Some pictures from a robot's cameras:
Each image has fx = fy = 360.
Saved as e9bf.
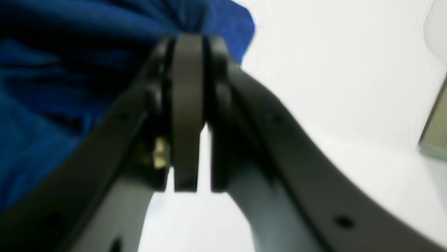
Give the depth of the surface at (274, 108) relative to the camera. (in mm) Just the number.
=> 88
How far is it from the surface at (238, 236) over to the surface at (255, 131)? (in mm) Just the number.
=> 276
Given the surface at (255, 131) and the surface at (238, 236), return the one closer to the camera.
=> surface at (255, 131)
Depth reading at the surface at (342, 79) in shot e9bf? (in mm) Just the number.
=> 359
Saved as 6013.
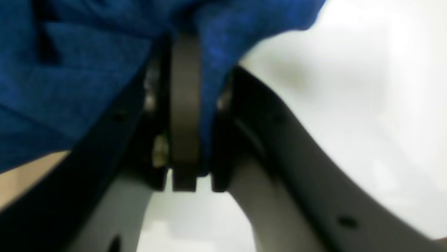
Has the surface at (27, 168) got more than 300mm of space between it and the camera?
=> No.
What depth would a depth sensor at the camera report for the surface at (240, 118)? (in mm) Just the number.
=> 86
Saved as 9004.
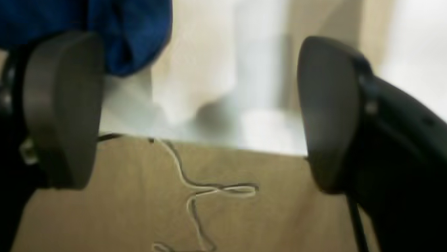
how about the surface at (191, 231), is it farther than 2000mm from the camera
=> No.
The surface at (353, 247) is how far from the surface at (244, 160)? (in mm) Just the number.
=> 466
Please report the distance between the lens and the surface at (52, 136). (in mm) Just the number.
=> 73
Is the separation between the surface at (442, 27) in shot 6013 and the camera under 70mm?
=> No.
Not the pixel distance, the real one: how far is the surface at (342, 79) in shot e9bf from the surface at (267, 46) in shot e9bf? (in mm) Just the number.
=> 92
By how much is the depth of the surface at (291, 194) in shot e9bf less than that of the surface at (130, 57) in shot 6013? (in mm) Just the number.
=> 56
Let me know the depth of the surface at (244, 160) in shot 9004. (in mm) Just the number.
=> 1066
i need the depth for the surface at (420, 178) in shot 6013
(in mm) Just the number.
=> 146
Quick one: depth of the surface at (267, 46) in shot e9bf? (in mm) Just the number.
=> 317
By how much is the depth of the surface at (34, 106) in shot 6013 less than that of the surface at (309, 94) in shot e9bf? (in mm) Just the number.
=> 222
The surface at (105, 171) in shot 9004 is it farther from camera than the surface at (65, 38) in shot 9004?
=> Yes.
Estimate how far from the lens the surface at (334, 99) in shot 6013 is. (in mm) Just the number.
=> 135
